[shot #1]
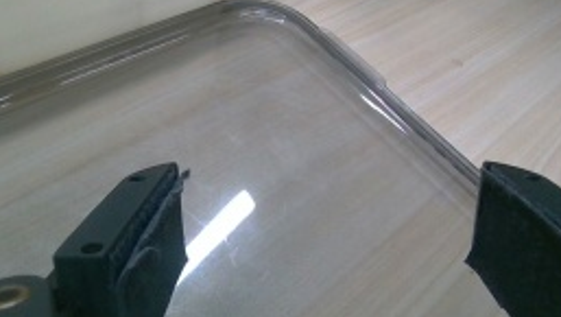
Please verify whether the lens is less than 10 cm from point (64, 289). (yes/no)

yes

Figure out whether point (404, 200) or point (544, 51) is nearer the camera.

It looks like point (404, 200) is nearer.

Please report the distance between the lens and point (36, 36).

Its depth is about 16.6 cm.

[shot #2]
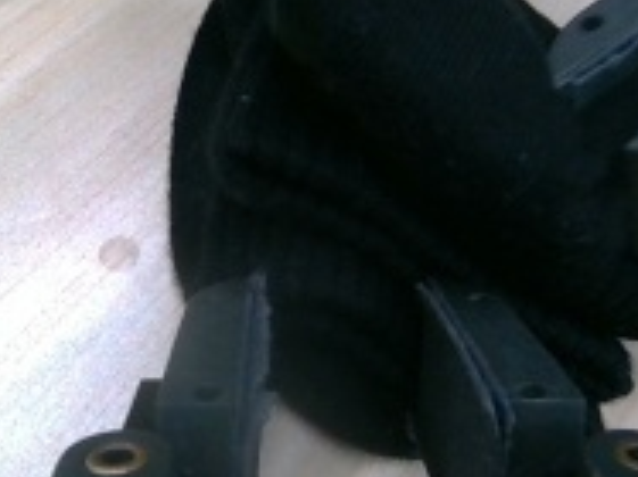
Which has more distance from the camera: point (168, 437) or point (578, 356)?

It would be point (578, 356).

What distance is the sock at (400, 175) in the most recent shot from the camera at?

8.4 cm, roughly.

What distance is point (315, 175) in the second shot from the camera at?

Maybe 8.4 cm.

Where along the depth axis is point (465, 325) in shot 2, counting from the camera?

Approximately 8.1 cm.

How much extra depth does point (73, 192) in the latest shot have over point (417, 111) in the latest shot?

Roughly 4.4 cm.

